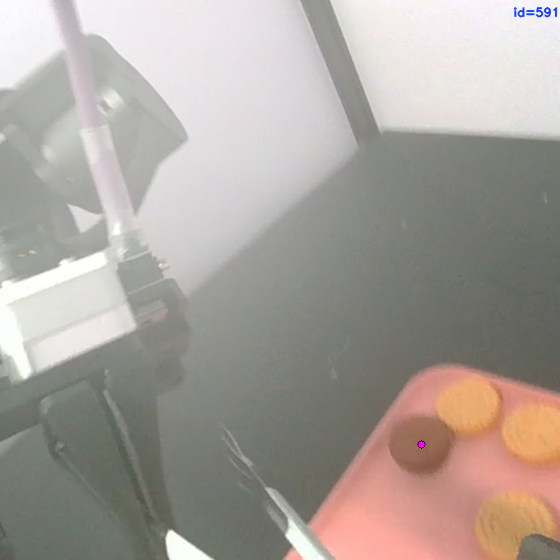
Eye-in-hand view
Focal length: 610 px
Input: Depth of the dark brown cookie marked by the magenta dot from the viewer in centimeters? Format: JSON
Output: {"result_cm": 43.7}
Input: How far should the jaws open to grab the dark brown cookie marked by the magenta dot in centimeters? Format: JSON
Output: {"result_cm": 4.5}
